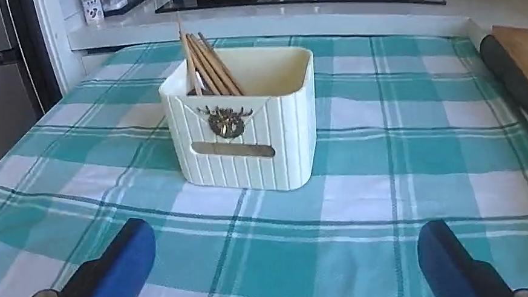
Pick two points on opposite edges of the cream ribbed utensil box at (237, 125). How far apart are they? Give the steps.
Physical span ≈ 17.7 cm
Edges: (235, 48), (240, 187)
Span in the image = √((240 − 235)² + (187 − 48)²) = 139 px
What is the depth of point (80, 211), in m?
0.405
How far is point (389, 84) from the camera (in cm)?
61.5
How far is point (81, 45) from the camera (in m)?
0.904
